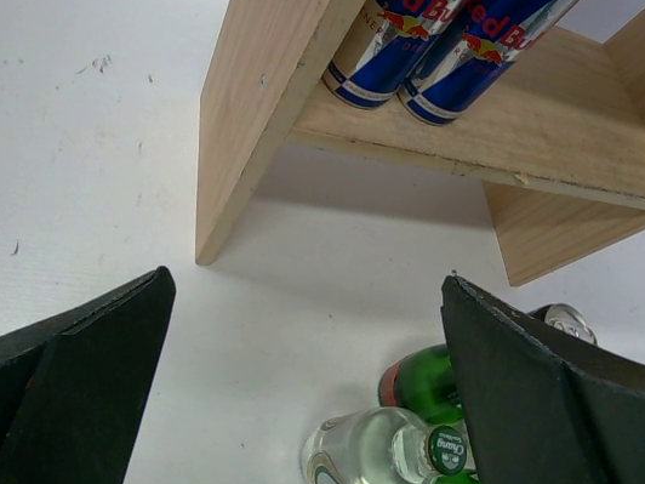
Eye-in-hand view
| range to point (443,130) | 0.33 m |
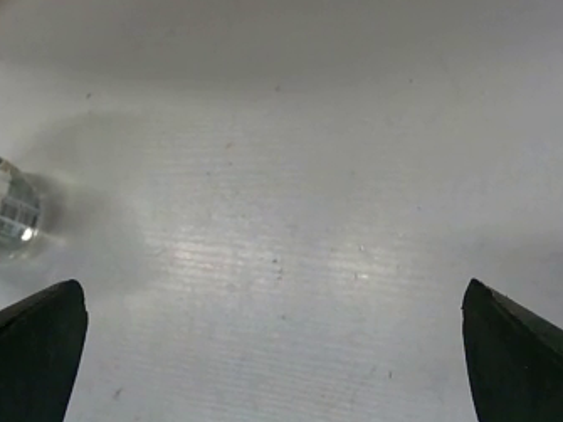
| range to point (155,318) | 0.35 m |
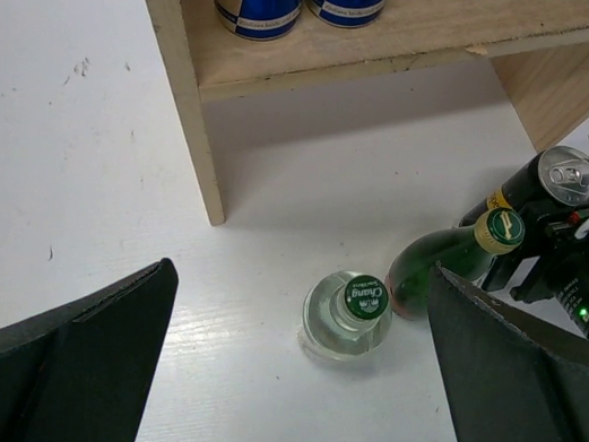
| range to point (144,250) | 0.43 m |
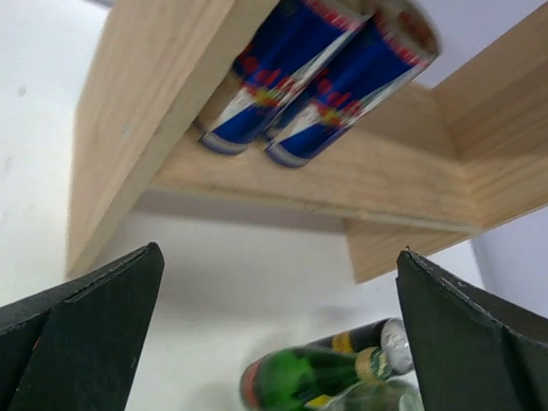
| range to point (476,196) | 0.47 m |
